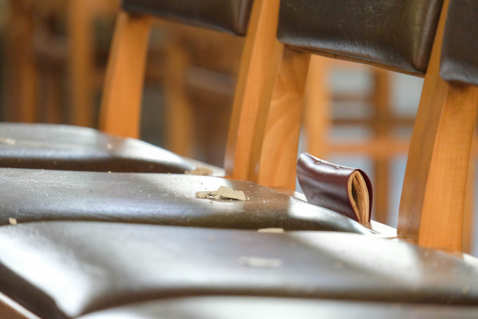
Input: Does the camera see point (156, 247) at a greater distance than the light wood post located at (125, 76)? Return a boolean.
Output: false
Input: what depth is point (475, 77) at
[centimetres] Tell me briefly.
Output: 65.5 centimeters.
Input: Is the camera closer to point (321, 223) than to point (124, 20)? Return a boolean.
Output: true
Input: how far the light wood post located at (125, 76) from point (124, 20)
[centimetres] Tell me briefly.
Output: Best guess: 8.2 centimeters.
